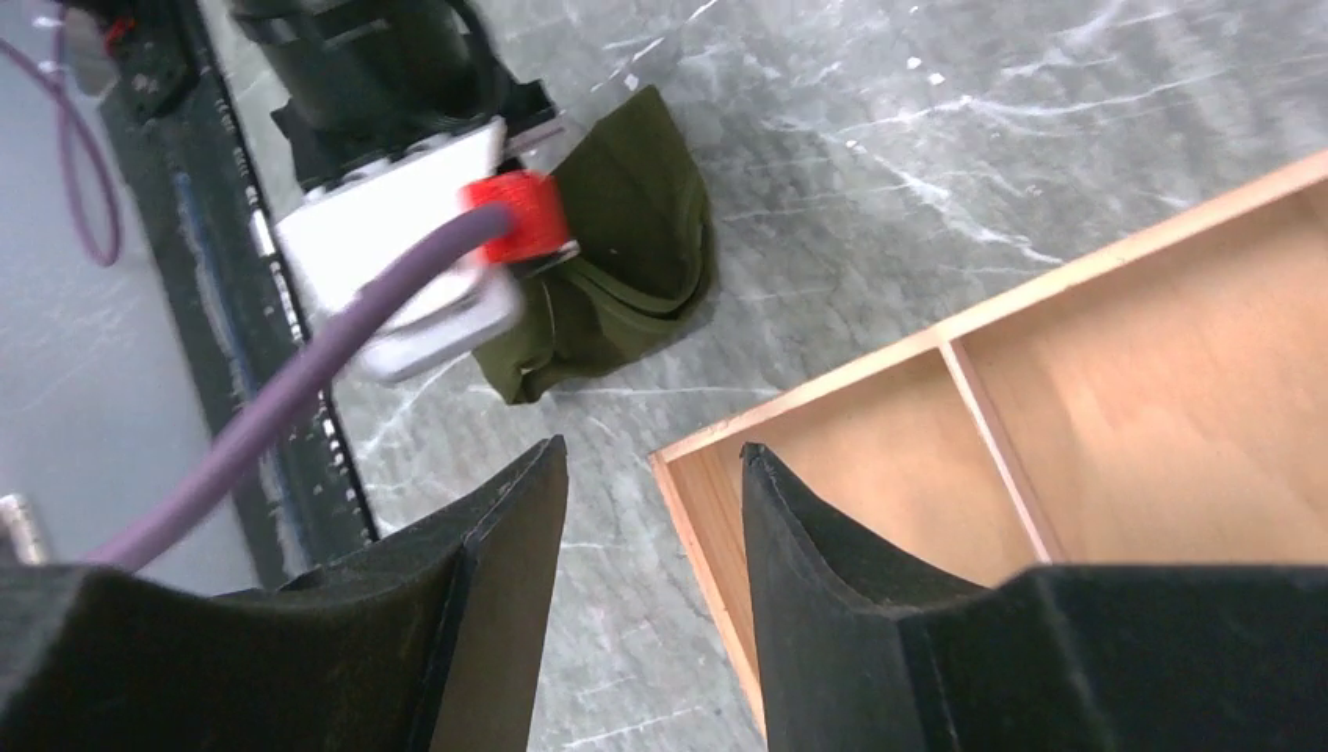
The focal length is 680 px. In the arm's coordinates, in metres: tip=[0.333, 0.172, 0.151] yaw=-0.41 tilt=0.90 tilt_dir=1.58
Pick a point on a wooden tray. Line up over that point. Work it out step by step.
Wooden tray: pixel (1086, 426)
Going straight down, the gripper lands at: (787, 409)
Offset right in the image ≈ 0.092 m
Offset up in the image ≈ -0.007 m
Image right, in the arm's axes = (cos(yaw), sin(yaw)) = (cos(-0.41), sin(-0.41)) = (0.917, -0.399)
Image up, in the arm's axes = (-sin(yaw), cos(yaw)) = (0.399, 0.917)
Move = offset right × image right + offset up × image up = 0.092 × (0.917, -0.399) + (-0.007) × (0.399, 0.917) = (0.082, -0.043) m
Target = tip + move = (0.333, 0.172) + (0.082, -0.043) = (0.415, 0.129) m
Distance to move = √(0.082² + (-0.043)²) = 0.093 m
Lined up already (within 0.02 m)? 0.093 ≥ 0.02, so no
